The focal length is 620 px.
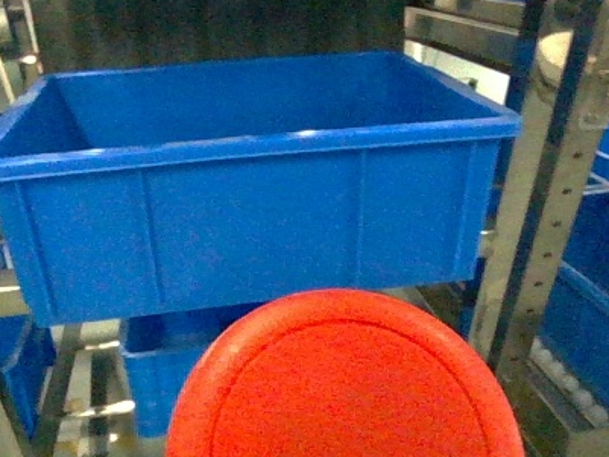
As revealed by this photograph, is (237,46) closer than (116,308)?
No

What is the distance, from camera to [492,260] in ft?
2.54

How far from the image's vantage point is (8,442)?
77.3 centimetres

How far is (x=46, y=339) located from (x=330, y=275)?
71.4 centimetres

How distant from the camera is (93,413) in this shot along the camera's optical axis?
1.09m

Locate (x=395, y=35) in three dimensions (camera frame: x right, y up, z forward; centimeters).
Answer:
(12.3, 26.5, 86.6)

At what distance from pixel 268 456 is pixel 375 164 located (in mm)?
485

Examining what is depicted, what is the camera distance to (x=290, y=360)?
0.07 m

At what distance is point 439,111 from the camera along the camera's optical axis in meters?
0.68

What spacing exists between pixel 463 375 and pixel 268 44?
31.72 inches

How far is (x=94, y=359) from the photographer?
4.697 ft

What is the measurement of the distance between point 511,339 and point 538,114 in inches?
14.82

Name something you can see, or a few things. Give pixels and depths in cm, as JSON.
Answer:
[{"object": "red button", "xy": [345, 450], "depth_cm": 6.7}]

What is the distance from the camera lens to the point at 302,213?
547 millimetres

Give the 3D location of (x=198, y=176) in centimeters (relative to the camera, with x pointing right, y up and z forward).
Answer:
(-9.0, 4.3, 51.3)

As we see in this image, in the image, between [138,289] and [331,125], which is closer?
[138,289]

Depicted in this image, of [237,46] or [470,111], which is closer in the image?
[470,111]

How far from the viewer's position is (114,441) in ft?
4.03
